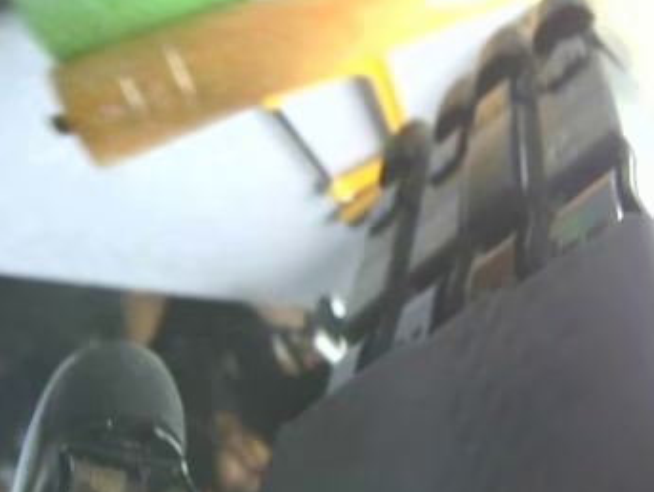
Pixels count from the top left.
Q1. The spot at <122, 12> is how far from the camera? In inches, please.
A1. 6.9 in

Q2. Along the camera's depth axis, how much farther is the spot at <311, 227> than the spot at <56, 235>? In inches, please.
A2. 6.8 in

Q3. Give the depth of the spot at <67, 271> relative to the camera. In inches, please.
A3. 16.7 in

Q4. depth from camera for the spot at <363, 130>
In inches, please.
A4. 17.5 in

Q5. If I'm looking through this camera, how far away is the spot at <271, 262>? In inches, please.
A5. 22.8 in

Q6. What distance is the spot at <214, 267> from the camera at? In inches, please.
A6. 20.8 in

